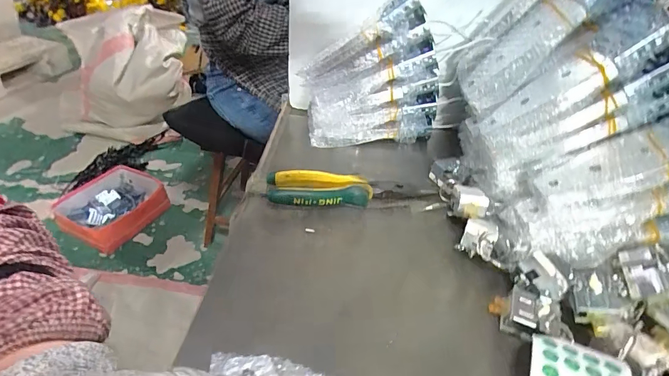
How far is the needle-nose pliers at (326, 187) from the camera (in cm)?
41.6
